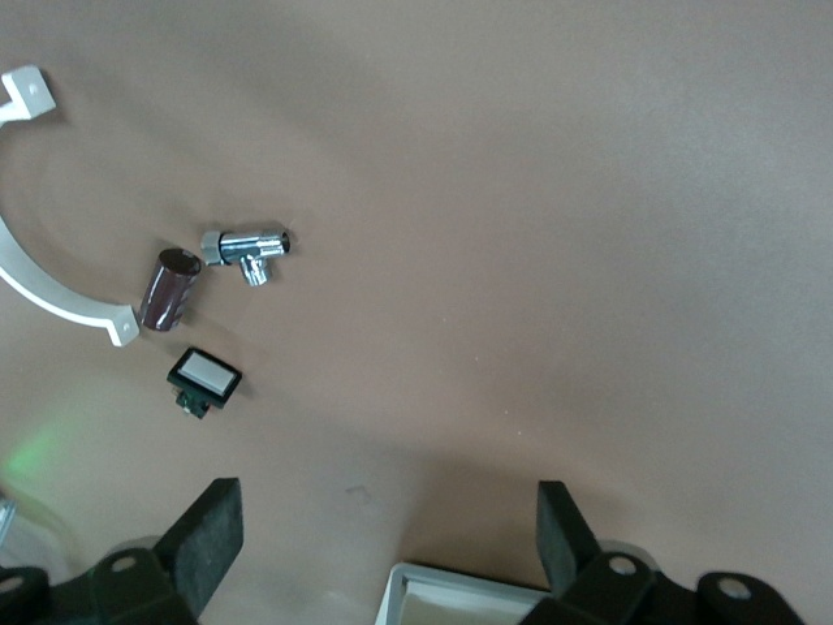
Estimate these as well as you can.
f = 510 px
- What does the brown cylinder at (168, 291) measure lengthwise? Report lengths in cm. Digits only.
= 6.7
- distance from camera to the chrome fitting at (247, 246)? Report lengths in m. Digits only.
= 0.345
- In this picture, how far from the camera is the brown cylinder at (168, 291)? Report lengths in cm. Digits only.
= 36.2
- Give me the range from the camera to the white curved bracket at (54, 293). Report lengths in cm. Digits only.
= 39.4
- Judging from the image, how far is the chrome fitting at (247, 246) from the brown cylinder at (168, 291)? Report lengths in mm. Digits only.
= 72
